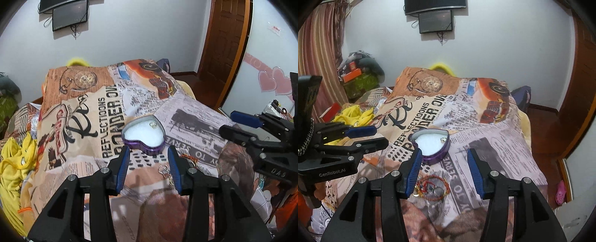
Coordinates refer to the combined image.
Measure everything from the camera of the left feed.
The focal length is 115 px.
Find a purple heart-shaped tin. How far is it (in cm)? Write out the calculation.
Location: (143, 135)
Edges: (125, 125), (165, 140)
Apparent size = √((165 - 125)² + (140 - 125)²) = 43 px
Actual size ≈ 10.0 cm
Distance from the camera = focal length · actual size / apparent size = 115 · 10.0 / 43 = 26.7 cm
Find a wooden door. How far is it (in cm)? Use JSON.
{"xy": [225, 43], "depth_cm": 120.0}
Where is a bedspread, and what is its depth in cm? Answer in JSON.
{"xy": [93, 112], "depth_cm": 31.4}
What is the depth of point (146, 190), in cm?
17.6
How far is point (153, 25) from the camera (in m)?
1.117
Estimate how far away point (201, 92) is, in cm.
168.8
